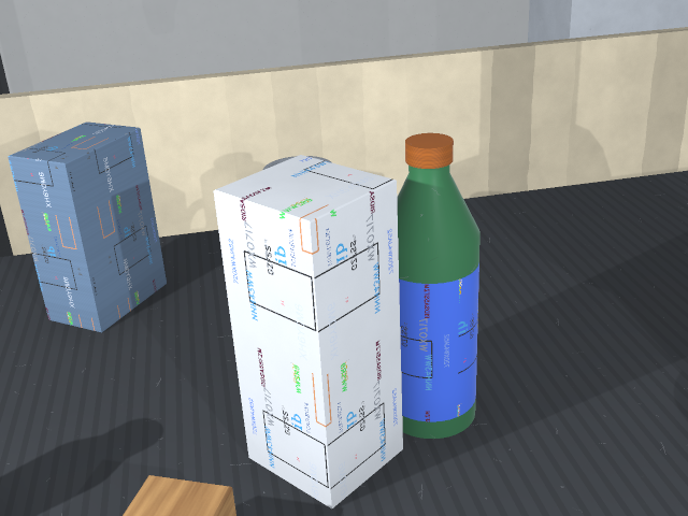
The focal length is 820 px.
What distance separates the box @ (x=315, y=320) from the camera? Reply in plain English. The depth at the box @ (x=315, y=320) is 0.456 meters.
how far the bottle @ (x=436, y=292) from the box @ (x=315, y=320)
Reply in plain English. The estimated distance from the box @ (x=315, y=320) to the bottle @ (x=436, y=292) is 0.100 meters.
How far does the camera sit from the bottle @ (x=436, y=292)? Reply in plain English. The estimated depth of the bottle @ (x=436, y=292) from the camera is 0.521 meters.
Could you check which is nearer to the camera, the spot at (x=106, y=253) or the spot at (x=395, y=232)? Reply in plain English. Weighing the spot at (x=106, y=253) against the spot at (x=395, y=232) for camera distance, the nearer is the spot at (x=395, y=232).
Camera-to-spot at (x=342, y=309) range? Reply in plain English. Looking through the camera, the spot at (x=342, y=309) is about 0.469 meters away.
What is the true 3D distance from the spot at (x=405, y=514) to the spot at (x=395, y=232)? Reply in plain English. Measured in 3D, the distance from the spot at (x=405, y=514) to the spot at (x=395, y=232) is 0.177 meters.
